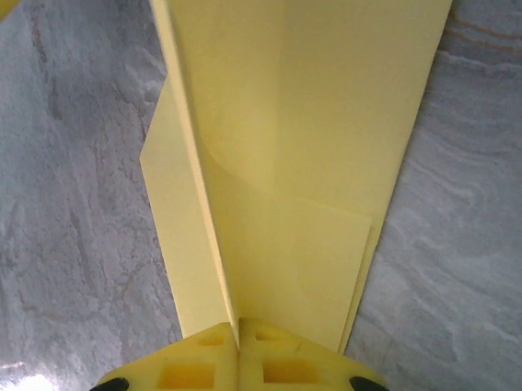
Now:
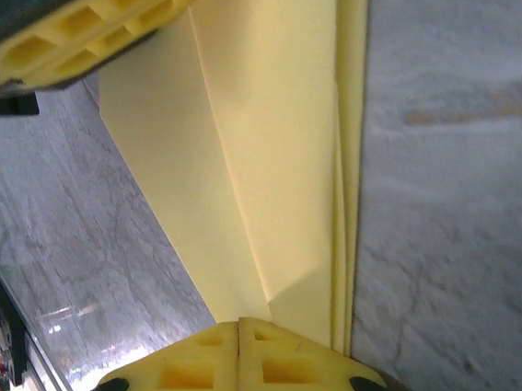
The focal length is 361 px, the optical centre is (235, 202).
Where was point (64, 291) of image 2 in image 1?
[23, 320]
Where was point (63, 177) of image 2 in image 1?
[74, 203]
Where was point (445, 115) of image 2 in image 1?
out of view
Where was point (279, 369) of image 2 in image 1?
on the gripper
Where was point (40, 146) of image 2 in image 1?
[55, 161]
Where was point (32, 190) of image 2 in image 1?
[24, 199]
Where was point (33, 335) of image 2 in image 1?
out of view
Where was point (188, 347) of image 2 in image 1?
on the gripper
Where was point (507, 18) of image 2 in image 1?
out of view
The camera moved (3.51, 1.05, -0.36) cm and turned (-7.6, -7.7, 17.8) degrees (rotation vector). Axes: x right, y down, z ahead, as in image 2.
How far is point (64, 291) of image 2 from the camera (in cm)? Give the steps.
Same point in image 1: (23, 320)
Lens distortion: small
With the camera's turn undone = (23, 320) rotated by (7.6, 7.7, -17.8) degrees = (124, 310)
Disparity in x = 124 - 64 = 60 px
Pixels from centre = 124 - 235 = -111 px
Depth = (focal length * move right - pixels from centre * move ahead) / disparity = (361 * 3.51 - (-111) * (-0.36)) / 60 = (1267.11 - 39.96) / 60 = 1227.15 / 60 = 20.5 cm
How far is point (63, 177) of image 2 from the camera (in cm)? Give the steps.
Same point in image 1: (74, 203)
Lens distortion: small
With the camera's turn undone = (74, 203) rotated by (7.6, 7.7, -17.8) degrees = (129, 196)
Disparity in x = 129 - 63 = 66 px
Pixels from centre = 129 - 235 = -106 px
Depth = (focal length * move right - pixels from centre * move ahead) / disparity = (361 * 3.51 - (-106) * (-0.36)) / 66 = (1267.11 - 38.16) / 66 = 1228.95 / 66 = 18.6 cm
